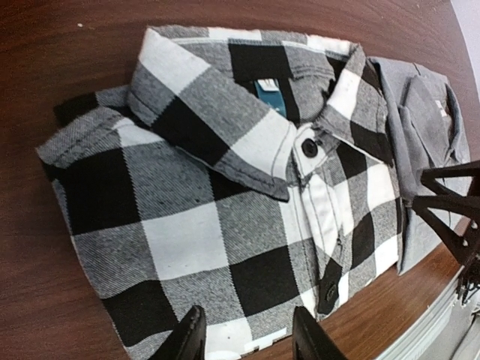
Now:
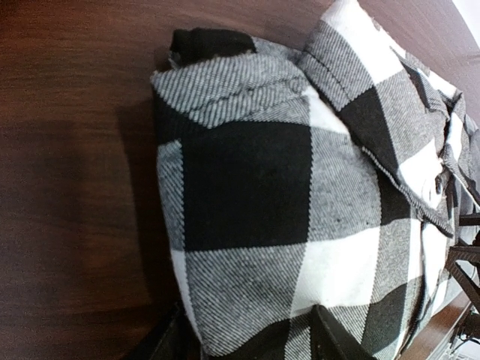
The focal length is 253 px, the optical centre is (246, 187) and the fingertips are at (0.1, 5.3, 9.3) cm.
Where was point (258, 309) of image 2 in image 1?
[130, 269]
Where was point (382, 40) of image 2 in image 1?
[183, 56]
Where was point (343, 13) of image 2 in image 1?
[147, 48]
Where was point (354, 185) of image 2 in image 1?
[172, 175]
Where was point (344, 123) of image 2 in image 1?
[157, 133]
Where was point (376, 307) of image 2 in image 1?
[239, 267]
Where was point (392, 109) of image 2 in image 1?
[201, 107]
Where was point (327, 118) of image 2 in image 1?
[137, 136]
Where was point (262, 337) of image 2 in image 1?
[145, 290]
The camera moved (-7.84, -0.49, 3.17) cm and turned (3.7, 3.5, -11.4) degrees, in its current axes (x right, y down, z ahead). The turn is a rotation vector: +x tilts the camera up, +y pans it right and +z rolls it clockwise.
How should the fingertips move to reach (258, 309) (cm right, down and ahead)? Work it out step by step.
Match in image 1: (130, 269)
Lens distortion: too large to triangulate
Depth by eye ≈ 7.4 cm
Right of the camera ≈ 0.4 cm
Down from the camera ≈ 3.9 cm
Offset = (right, down, depth) − fingertips = (0.4, 3.9, 7.4) − (0.1, 5.3, 9.3) = (0.3, -1.4, -1.9) cm
Between the fingers? no
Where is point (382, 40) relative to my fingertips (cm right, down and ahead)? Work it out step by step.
Match in image 1: (183, 56)
Lens distortion: too large to triangulate
Depth by eye ≈ 7.9 cm
Right of the camera ≈ 5.4 cm
Down from the camera ≈ -5.9 cm
Offset = (right, down, depth) − fingertips = (5.4, -5.9, 7.9) − (0.1, 5.3, 9.3) = (5.3, -11.2, -1.4) cm
Between the fingers? no
